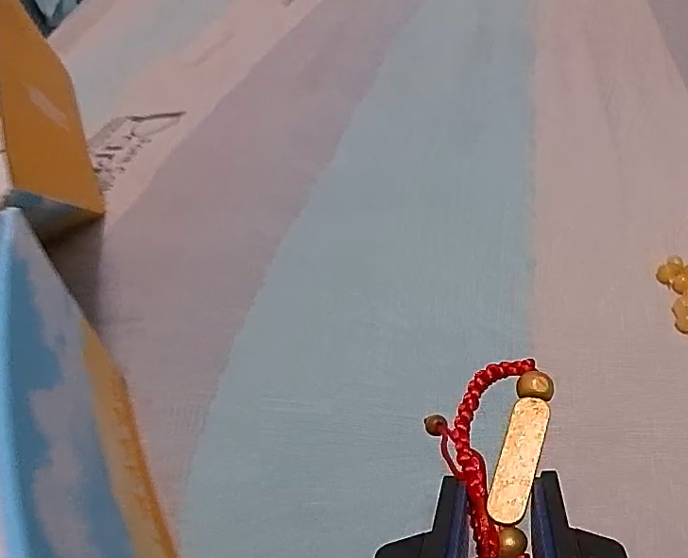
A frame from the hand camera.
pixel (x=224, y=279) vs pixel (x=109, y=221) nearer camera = pixel (x=224, y=279)
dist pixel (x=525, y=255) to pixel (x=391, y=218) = 87mm
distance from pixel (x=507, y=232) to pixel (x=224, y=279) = 167mm
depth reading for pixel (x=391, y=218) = 355mm
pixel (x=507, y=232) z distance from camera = 328mm
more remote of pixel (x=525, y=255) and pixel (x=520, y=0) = pixel (x=520, y=0)
